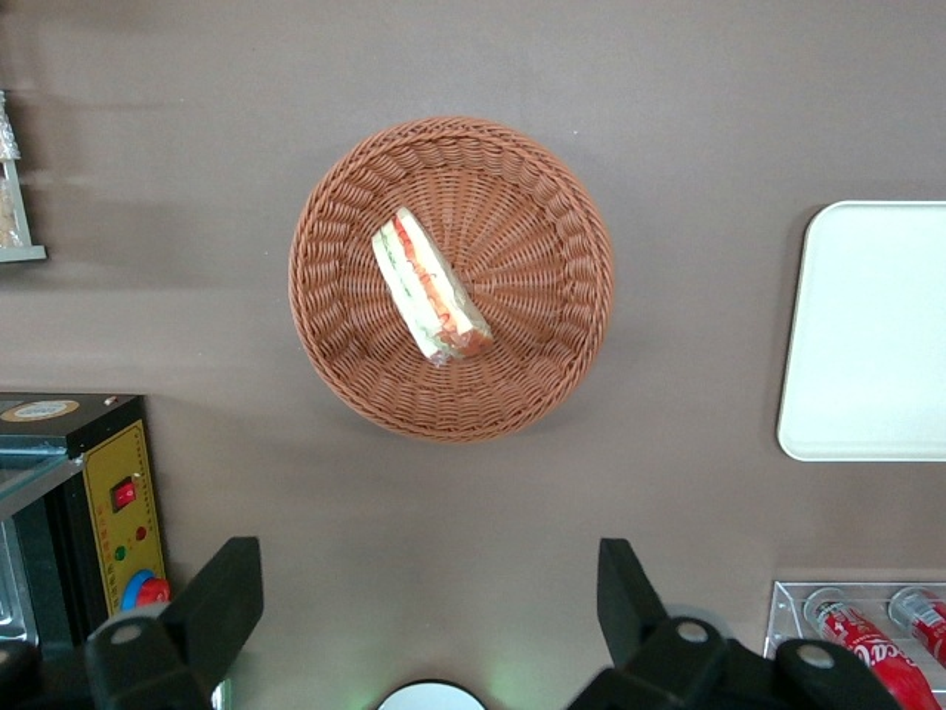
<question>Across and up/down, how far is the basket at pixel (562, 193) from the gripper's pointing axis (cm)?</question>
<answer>Go 9.0 centimeters to the right and 14.3 centimeters up.</answer>
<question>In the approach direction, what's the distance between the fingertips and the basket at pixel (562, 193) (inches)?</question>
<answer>14.7 inches.</answer>
